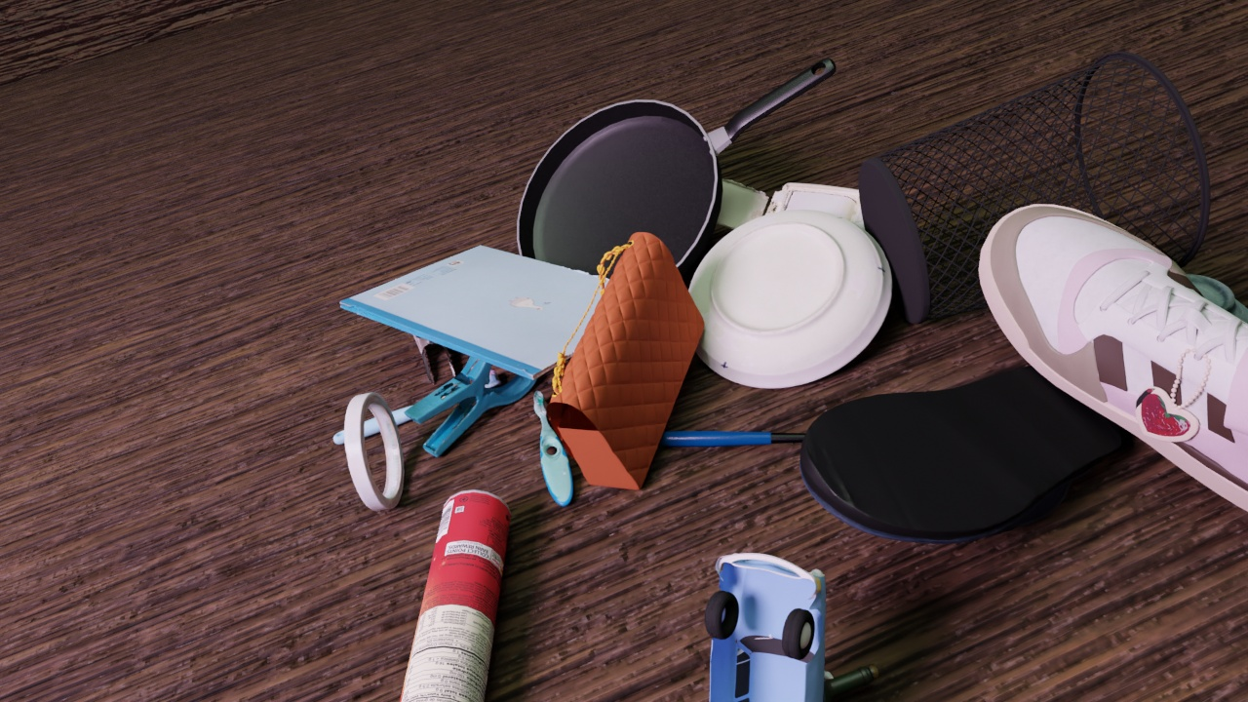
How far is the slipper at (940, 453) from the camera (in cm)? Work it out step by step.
Opposite edges: (809, 492), (1120, 429)
True span across the line of sight: about 20.8 cm
Span in the image = sqrt((1120 - 809)^2 + (492 - 429)^2) = 317 px
Focal length: about 890 px
Distance = focal length * true span / span in the image = 890 * 20.8 / 317 = 58.4 cm
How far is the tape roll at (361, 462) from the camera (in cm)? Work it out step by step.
Opposite edges: (362, 393), (385, 510)
True span across the line of sight: about 9.4 cm
Span in the image = sqrt((385 - 362)^2 + (510 - 393)^2) = 119 px
Distance = focal length * true span / span in the image = 890 * 9.4 / 119 = 70.3 cm
